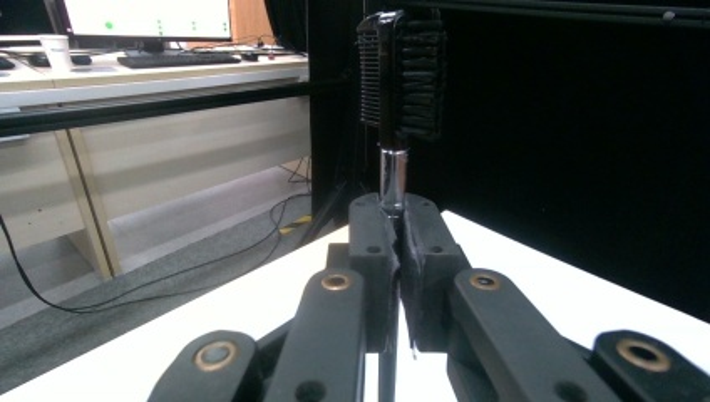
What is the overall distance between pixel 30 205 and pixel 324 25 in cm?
105.5

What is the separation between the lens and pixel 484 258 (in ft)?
1.72

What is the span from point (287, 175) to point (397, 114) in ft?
6.84

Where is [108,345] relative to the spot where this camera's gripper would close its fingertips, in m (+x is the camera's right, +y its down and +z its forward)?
(-0.267, 0.145, 0.262)

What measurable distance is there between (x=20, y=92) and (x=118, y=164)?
334 mm

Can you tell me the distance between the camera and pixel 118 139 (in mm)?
1192

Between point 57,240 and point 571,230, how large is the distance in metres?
1.90

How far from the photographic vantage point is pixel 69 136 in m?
1.08

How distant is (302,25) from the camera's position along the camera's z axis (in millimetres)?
1770

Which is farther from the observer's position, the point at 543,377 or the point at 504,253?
the point at 504,253

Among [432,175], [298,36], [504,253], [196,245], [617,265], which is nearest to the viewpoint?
[504,253]

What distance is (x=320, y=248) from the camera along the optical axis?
551 millimetres

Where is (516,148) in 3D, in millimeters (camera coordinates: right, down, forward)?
(506, -162, 1125)

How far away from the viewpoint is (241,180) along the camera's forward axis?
6.375 ft

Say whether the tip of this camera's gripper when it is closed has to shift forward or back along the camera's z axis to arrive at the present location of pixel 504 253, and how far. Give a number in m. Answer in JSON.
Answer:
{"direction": "forward", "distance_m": 0.423}

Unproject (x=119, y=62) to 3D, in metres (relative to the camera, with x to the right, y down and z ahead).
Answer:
(-0.816, -0.478, 1.250)

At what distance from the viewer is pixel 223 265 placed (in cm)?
149.5

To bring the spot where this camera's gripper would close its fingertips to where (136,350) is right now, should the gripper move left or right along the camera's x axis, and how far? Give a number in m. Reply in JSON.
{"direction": "left", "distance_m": 0.235}

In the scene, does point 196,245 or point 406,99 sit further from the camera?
point 196,245

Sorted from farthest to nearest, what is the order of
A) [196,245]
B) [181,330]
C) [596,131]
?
[196,245] → [596,131] → [181,330]

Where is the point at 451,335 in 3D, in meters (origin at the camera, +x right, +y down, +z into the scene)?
(0.021, 0.029, 0.077)

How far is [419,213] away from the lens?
95 millimetres

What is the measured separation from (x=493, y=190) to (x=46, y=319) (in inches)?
60.50

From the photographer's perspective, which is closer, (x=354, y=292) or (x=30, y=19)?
(x=354, y=292)

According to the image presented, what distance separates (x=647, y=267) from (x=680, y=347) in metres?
0.73

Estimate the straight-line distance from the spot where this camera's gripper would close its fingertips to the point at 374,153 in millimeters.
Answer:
1405

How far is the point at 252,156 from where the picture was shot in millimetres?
1632
